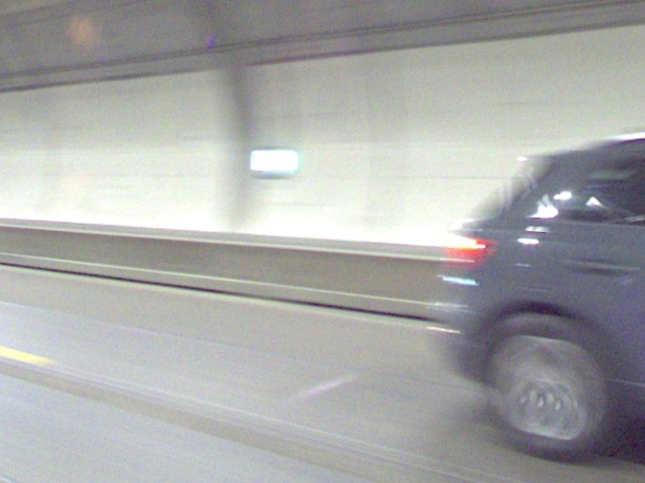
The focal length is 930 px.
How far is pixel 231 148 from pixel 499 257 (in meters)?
13.0

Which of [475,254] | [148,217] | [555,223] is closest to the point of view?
[475,254]

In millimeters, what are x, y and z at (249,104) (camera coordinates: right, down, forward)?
(-1305, -2416, 16782)

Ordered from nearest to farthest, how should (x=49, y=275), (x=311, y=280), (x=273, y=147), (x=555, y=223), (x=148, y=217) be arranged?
(x=555, y=223) < (x=311, y=280) < (x=49, y=275) < (x=273, y=147) < (x=148, y=217)

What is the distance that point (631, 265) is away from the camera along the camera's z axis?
4142mm

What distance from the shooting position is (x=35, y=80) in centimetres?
2114

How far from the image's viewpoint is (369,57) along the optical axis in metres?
14.5

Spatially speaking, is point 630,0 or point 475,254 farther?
point 630,0

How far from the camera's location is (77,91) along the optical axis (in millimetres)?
20223

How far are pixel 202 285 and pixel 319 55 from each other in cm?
610

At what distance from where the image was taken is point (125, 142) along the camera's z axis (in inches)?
770

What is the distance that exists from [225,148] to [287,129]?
1708mm

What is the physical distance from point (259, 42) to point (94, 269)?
5.87m

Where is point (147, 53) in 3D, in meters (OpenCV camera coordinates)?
(-3.41, -3.58, 18.09)

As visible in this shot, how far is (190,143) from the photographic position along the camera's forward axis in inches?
710

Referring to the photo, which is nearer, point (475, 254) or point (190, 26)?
point (475, 254)

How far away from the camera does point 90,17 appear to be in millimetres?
18507

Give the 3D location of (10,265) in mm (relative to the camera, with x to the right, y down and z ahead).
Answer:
(-4295, 297, 13173)

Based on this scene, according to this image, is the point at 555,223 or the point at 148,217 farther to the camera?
the point at 148,217

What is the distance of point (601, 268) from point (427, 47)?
32.6 ft

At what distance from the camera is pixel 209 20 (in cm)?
1642

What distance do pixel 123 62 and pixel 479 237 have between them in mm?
15195

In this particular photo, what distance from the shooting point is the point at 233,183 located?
17.2 m
